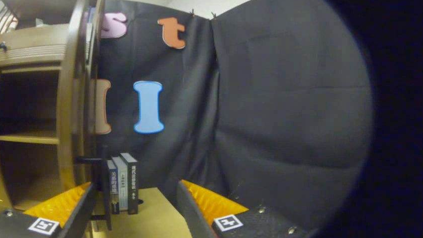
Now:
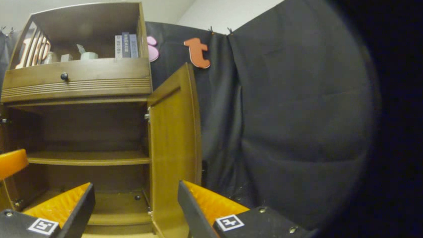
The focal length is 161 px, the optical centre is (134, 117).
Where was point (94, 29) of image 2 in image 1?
[60, 6]
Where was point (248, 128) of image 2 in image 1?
[223, 118]
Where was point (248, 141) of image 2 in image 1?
[223, 132]
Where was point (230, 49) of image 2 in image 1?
[211, 33]
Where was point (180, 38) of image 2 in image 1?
[154, 16]
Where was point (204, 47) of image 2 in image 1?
[181, 28]
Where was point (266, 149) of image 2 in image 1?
[243, 144]
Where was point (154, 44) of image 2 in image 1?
[123, 21]
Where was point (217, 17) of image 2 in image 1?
[204, 3]
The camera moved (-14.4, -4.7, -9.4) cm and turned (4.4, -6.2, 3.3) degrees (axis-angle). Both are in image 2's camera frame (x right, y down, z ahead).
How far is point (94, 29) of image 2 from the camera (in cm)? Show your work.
Match in image 1: (60, 6)
Lens distortion: too large to triangulate
Estimated depth ≈ 80.1 cm
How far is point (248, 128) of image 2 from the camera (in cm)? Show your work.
Match in image 1: (223, 118)
Lens distortion: too large to triangulate
Estimated depth ≈ 88.1 cm
